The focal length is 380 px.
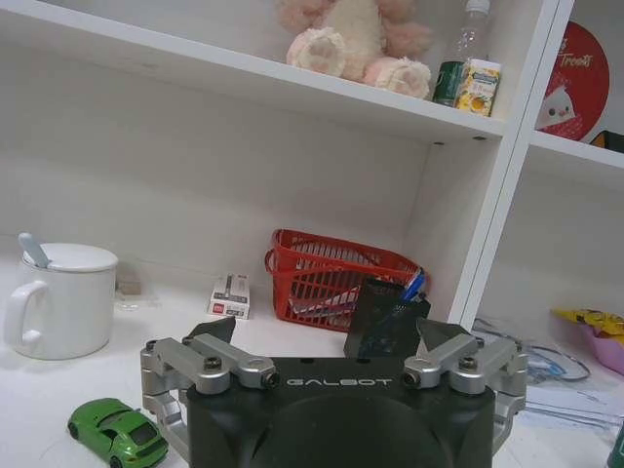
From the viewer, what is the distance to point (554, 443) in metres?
0.416

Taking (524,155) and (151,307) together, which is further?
(151,307)

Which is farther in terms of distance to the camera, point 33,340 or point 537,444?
point 537,444

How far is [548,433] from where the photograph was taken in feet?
1.421

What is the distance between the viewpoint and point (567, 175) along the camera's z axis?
68.6 centimetres

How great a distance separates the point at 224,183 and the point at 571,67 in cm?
62.5

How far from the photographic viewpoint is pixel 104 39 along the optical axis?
17.23 inches

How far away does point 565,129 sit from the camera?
0.647 metres

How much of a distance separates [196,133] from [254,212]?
0.572 feet

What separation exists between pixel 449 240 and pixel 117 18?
65.0 centimetres

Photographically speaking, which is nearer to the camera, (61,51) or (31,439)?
(31,439)

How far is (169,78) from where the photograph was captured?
0.606 metres

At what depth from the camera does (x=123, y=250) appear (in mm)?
705

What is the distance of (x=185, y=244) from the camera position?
713mm

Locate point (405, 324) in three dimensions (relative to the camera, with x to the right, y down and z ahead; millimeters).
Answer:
(116, 105, 453)

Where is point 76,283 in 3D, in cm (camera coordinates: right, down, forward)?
(-22.0, 4.5, 36.0)

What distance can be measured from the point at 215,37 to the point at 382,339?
562 millimetres
